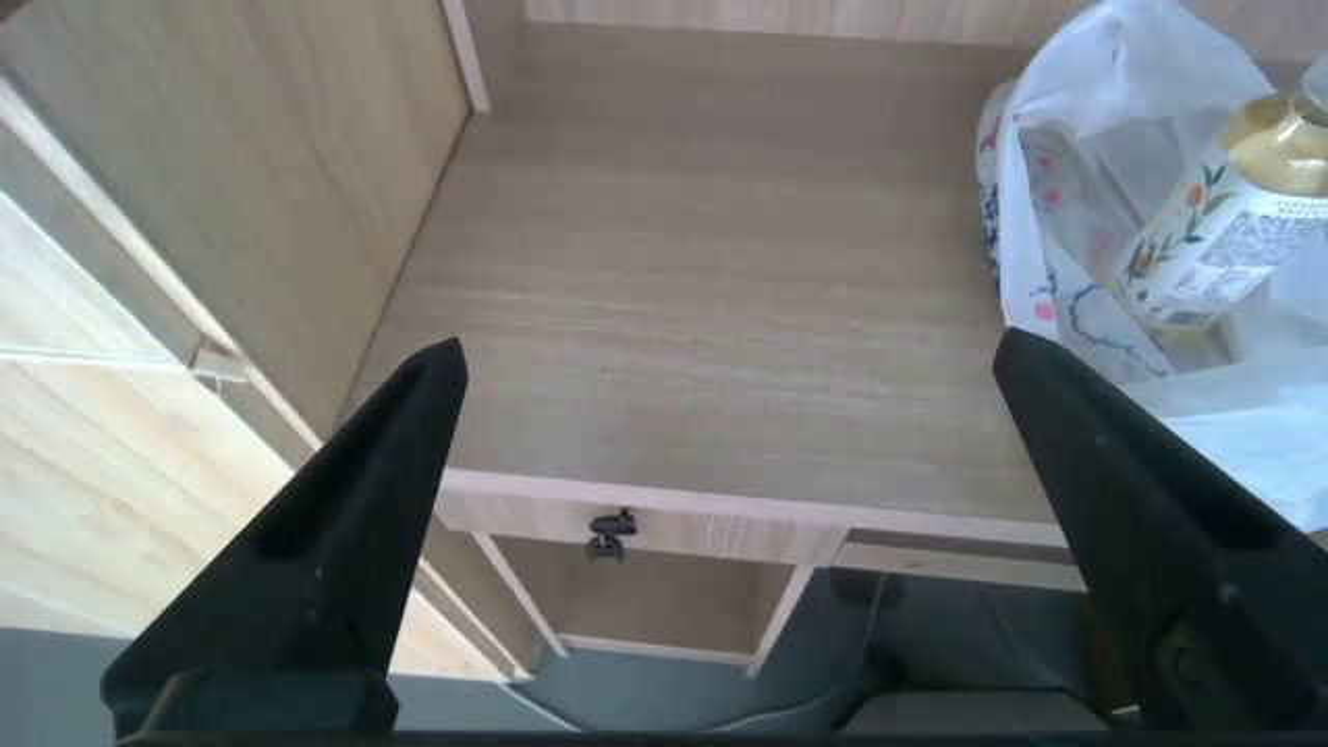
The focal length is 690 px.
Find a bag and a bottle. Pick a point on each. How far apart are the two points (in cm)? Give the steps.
Bag: pixel (1136, 81), depth ≈ 46.3 cm
Bottle: pixel (1233, 220), depth ≈ 35.0 cm
Difference across the image ≈ 12.7 cm
Depth difference = 46.3 - 35.0 = 11.3 cm
Distance = √(difference across the image² + depth difference²) = √(12.7² + 11.3²) = 17.0 cm
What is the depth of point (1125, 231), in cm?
47.0
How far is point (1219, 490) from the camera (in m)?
0.087
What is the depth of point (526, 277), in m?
0.451
